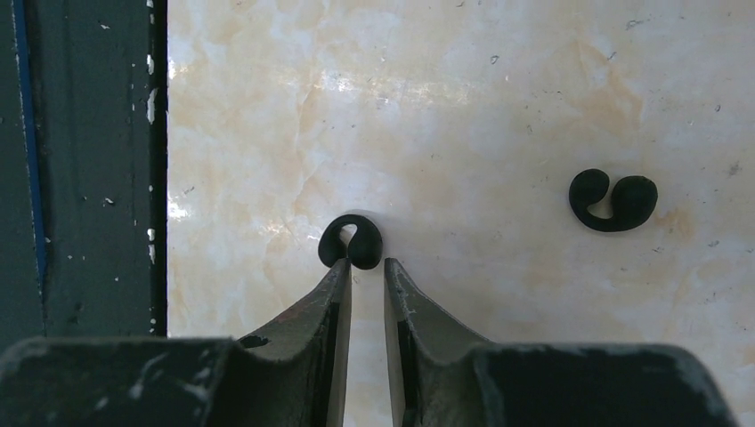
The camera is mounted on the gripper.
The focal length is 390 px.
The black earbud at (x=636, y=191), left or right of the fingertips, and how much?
Right: 3.6 inches
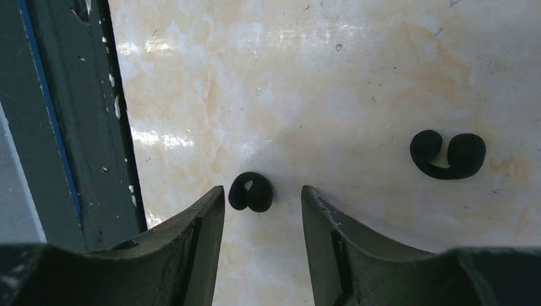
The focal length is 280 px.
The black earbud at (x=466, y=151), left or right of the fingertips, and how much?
Right: 3.2 inches
